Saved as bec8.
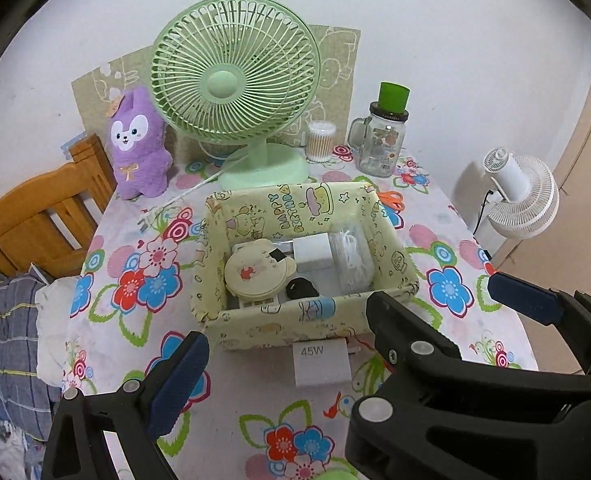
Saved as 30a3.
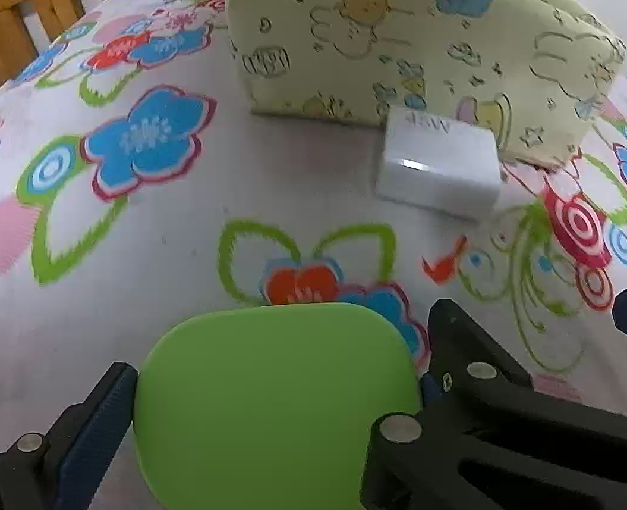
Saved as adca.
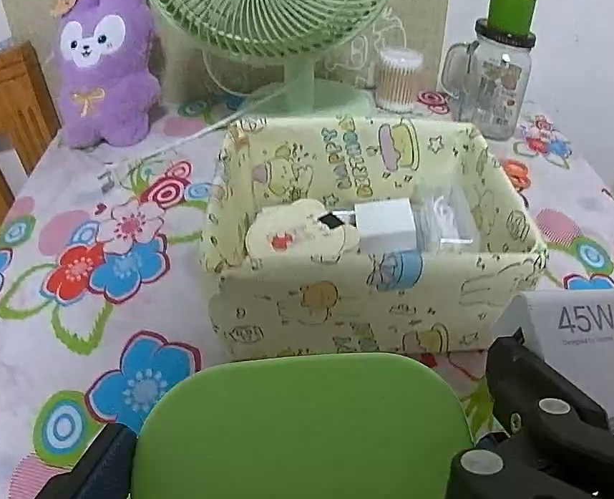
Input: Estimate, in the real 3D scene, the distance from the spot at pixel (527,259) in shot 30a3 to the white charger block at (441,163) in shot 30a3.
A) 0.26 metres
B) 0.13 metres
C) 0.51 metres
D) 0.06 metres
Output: D)
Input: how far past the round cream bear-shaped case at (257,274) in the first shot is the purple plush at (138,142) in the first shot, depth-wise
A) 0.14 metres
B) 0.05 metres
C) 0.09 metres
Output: C)
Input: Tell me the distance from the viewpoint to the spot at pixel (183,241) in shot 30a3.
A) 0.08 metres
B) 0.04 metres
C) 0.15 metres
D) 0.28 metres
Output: C)
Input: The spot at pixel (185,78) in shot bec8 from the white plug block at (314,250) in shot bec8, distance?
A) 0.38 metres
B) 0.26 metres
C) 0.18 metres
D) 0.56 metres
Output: B)
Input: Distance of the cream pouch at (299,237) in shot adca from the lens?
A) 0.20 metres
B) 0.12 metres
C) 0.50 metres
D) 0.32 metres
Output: D)
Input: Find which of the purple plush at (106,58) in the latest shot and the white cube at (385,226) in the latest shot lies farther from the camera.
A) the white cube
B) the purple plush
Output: B)
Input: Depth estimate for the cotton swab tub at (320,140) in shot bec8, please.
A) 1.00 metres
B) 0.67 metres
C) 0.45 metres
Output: C)
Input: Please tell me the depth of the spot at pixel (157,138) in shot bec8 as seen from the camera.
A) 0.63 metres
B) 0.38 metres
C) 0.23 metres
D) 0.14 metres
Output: B)
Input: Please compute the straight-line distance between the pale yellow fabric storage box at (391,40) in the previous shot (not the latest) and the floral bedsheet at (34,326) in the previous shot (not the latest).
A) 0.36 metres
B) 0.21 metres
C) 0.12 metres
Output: B)
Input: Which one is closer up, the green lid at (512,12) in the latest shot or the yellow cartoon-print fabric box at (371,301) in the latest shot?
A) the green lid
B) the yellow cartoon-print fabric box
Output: B)
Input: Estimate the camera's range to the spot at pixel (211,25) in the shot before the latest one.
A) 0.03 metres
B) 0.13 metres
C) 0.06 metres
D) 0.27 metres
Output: D)
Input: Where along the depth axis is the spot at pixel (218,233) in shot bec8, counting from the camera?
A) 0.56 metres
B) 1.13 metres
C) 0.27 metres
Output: C)
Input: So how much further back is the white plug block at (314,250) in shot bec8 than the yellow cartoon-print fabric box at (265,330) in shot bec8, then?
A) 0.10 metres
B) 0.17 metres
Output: A)
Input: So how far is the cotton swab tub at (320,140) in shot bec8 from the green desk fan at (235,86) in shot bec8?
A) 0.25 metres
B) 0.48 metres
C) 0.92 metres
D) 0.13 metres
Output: A)
